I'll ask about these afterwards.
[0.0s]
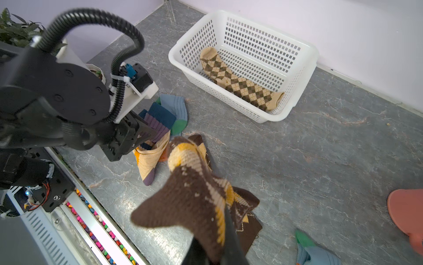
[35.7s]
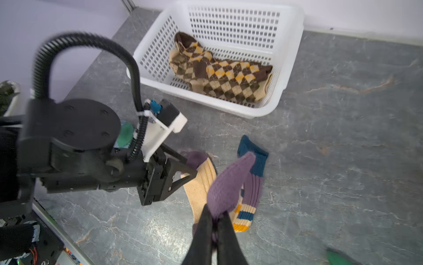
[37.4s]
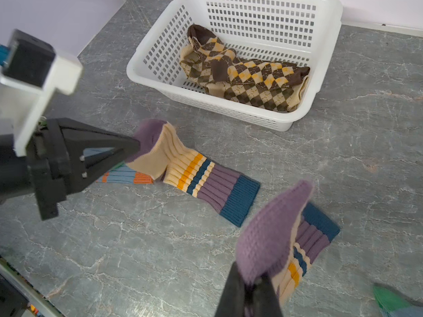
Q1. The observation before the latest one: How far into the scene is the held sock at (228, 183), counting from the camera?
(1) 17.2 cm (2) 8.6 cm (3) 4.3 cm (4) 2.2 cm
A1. (2)

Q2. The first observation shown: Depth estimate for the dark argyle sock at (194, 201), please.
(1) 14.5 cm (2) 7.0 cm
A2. (2)

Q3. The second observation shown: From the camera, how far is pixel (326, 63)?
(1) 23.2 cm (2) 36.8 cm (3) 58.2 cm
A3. (2)

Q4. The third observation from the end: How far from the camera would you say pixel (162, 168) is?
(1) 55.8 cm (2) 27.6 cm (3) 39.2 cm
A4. (3)

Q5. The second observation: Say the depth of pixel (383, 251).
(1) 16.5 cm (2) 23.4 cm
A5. (2)

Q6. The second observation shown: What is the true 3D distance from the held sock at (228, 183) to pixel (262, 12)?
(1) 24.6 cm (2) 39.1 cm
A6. (2)

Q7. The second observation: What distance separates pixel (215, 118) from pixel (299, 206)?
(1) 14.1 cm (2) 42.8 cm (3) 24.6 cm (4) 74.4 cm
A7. (3)

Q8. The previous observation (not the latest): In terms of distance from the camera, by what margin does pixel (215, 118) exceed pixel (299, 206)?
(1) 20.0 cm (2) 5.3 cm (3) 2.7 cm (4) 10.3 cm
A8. (4)

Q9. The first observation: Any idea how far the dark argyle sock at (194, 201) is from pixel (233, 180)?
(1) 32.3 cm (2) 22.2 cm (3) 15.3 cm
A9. (1)

